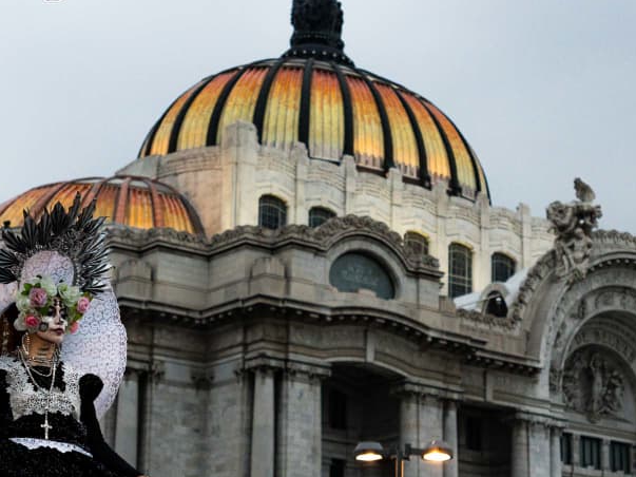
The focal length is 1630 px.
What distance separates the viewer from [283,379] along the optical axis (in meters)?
44.3

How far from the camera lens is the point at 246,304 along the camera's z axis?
44.4m

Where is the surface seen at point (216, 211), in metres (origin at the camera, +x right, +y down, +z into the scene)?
(-3.50, -0.93, 56.51)

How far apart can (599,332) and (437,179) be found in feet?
38.6

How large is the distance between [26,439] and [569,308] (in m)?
45.0

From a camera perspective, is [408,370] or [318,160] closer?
[408,370]

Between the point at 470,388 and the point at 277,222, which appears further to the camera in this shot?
the point at 277,222

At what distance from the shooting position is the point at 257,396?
44.2m

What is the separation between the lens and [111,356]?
9.71m

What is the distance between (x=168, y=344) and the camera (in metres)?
45.6

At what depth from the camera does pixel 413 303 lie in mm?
47882

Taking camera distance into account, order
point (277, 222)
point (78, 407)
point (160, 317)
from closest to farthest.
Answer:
point (78, 407), point (160, 317), point (277, 222)

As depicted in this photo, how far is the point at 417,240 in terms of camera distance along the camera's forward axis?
204ft

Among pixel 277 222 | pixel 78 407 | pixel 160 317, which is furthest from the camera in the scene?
pixel 277 222

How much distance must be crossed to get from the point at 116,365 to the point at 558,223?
43.4 m

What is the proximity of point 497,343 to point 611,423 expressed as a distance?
7.81 meters

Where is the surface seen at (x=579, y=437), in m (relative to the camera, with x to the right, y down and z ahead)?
(8.79, 6.68, 54.86)

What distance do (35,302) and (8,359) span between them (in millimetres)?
350

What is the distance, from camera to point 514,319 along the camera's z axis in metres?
51.3

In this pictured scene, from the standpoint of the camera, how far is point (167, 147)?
62.0m

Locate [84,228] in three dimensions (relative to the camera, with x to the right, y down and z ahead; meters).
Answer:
(-1.38, -0.06, 9.71)

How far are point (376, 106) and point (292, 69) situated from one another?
3610mm

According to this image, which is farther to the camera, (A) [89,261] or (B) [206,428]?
(B) [206,428]
